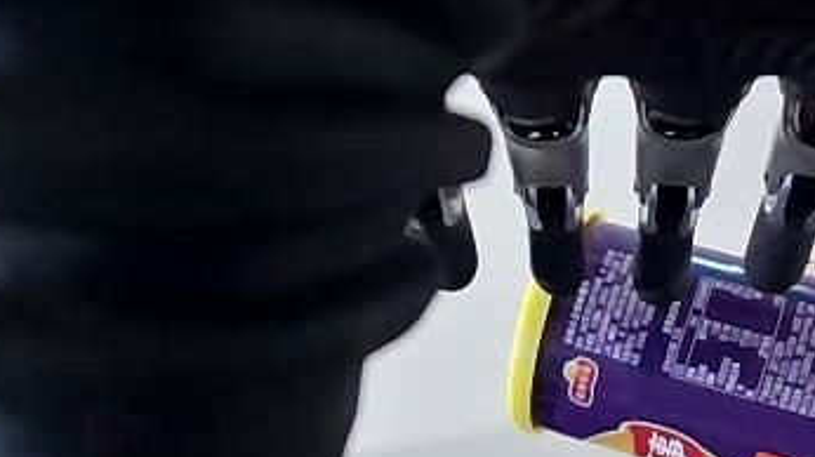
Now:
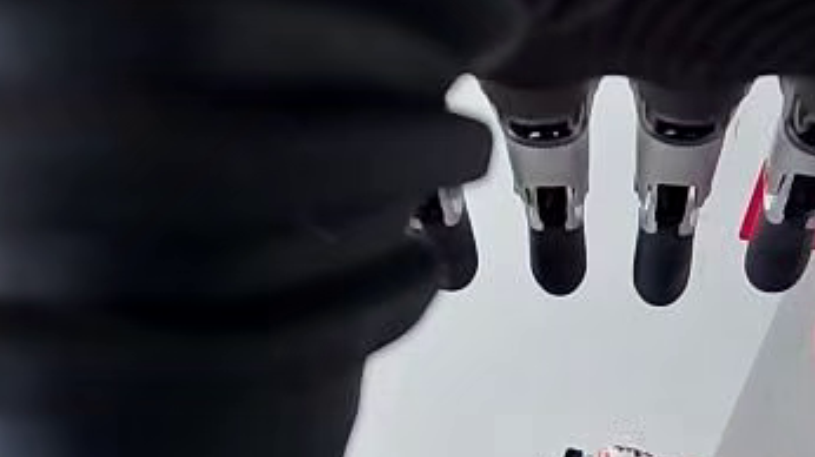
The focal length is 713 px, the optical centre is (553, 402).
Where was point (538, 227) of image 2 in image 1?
on the gripper
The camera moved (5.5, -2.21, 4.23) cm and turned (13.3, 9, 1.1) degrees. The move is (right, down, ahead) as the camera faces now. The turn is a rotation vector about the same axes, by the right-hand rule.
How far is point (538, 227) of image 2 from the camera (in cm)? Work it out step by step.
Match in image 1: it moves with the camera, so can't triangulate
Depth by eye ≈ 16.0 cm
